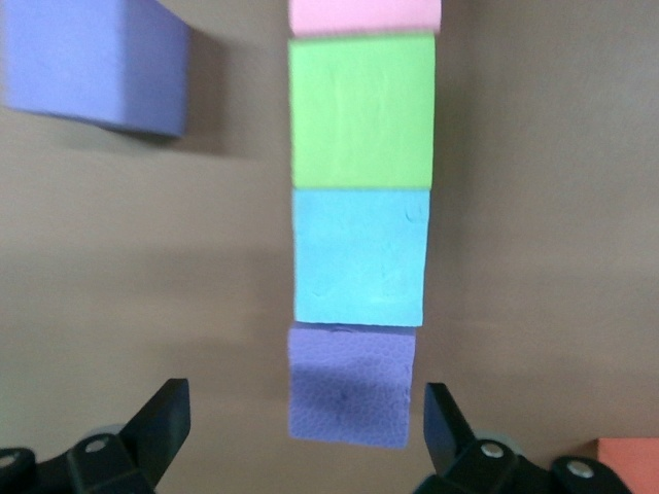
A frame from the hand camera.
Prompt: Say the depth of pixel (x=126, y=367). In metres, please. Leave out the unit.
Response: 0.270

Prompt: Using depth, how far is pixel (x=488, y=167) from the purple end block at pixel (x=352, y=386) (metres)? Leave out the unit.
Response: 0.136

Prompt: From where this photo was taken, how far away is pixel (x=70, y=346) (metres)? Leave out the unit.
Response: 0.273

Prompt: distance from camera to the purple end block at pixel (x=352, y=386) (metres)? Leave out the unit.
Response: 0.183

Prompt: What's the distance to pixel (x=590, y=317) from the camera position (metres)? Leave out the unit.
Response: 0.224

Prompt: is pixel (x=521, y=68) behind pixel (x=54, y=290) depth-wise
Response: no

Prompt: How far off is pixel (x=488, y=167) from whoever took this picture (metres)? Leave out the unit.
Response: 0.217

